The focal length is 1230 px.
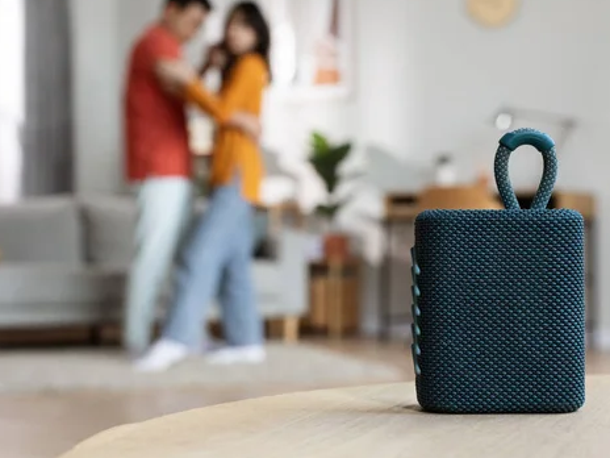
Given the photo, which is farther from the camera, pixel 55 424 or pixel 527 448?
pixel 55 424

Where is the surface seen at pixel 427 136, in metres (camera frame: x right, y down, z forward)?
(0.67, -0.50, 6.69)

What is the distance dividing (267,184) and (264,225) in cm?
78

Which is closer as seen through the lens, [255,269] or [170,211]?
[170,211]

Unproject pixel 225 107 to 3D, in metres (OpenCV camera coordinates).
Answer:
(-0.30, -0.47, 4.70)

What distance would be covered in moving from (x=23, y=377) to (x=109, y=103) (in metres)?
3.51

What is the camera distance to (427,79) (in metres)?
6.69

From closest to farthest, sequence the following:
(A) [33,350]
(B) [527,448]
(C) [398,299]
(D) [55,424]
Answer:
(B) [527,448]
(D) [55,424]
(A) [33,350]
(C) [398,299]

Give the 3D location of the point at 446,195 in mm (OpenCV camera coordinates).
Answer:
(524, -125, 4585)

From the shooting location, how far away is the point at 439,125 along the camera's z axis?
665 centimetres

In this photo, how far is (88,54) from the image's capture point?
753 cm

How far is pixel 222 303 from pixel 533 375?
13.6 feet

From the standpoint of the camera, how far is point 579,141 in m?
6.19

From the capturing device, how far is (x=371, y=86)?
22.7ft

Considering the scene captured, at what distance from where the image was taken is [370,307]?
273 inches

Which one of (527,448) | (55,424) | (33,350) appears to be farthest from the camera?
(33,350)

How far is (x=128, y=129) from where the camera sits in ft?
15.9

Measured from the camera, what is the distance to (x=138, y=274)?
4.74 metres

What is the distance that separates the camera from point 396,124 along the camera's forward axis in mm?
6794

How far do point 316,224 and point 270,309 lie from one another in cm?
121

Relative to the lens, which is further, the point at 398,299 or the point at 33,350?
the point at 398,299

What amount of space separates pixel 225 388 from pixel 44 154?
3500 mm

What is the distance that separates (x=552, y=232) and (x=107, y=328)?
6.39 metres
